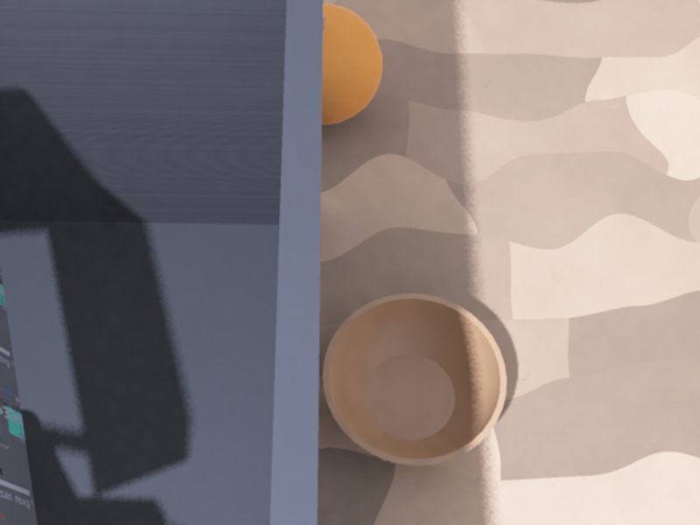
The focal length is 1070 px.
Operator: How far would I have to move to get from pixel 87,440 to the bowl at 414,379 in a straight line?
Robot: ~16.8 centimeters
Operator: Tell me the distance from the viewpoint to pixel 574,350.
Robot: About 56.8 centimeters from the camera.
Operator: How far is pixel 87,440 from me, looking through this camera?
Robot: Depth: 53.3 centimeters.
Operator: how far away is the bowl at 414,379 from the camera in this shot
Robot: It's 55.3 centimeters away.
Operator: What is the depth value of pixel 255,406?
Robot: Around 54.4 centimeters.
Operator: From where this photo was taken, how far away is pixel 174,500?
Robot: It's roughly 52.0 centimeters from the lens.
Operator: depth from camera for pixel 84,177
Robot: That's 55.1 centimeters.
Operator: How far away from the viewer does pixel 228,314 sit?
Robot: 56.8 centimeters, roughly.
